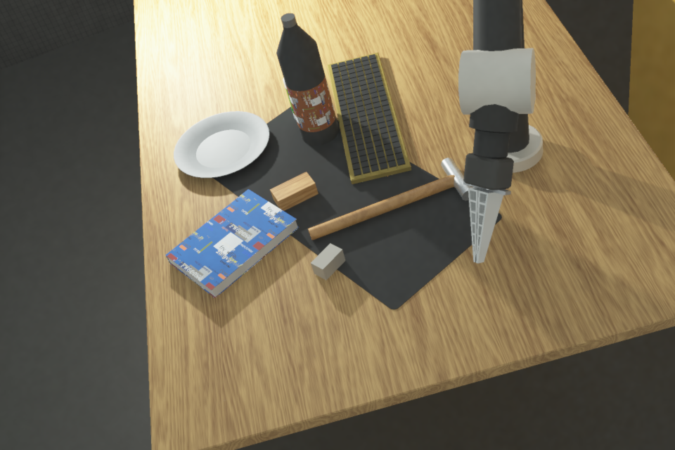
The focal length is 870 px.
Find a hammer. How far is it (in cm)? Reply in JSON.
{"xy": [396, 201], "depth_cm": 176.0}
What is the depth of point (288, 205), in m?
1.84
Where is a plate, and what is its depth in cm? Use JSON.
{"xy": [221, 144], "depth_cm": 203.3}
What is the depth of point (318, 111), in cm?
190.0
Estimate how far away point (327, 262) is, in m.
1.67
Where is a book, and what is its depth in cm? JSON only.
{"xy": [232, 242], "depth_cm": 176.9}
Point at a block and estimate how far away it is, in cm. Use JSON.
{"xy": [328, 261], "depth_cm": 167.0}
